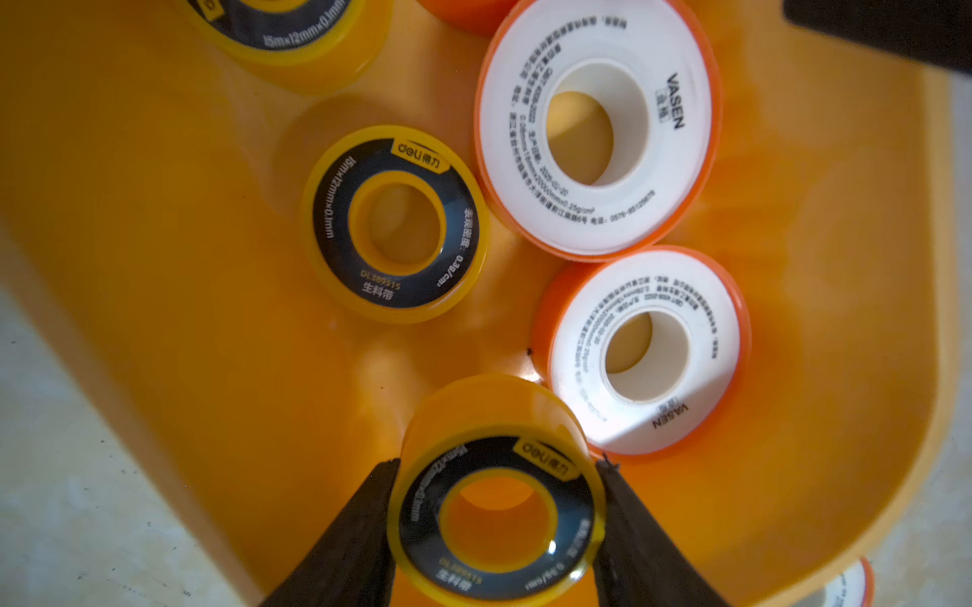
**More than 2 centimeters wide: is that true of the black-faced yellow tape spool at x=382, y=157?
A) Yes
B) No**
A

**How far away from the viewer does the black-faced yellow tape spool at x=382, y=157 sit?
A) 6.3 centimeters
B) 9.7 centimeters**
B

